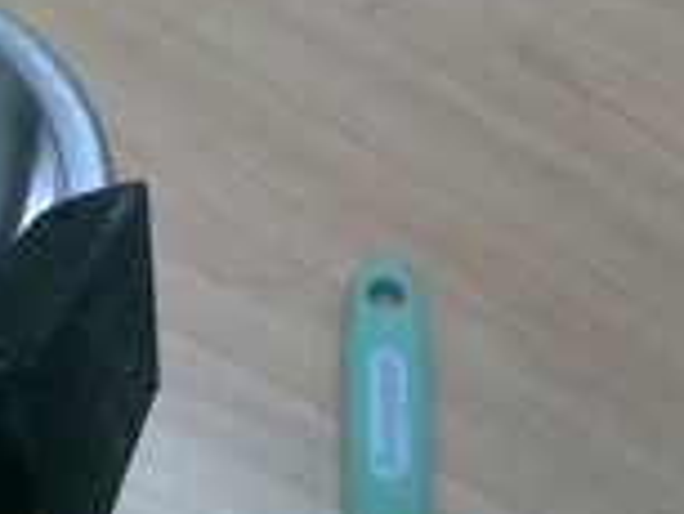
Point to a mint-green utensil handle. 386,476
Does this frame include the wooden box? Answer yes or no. no
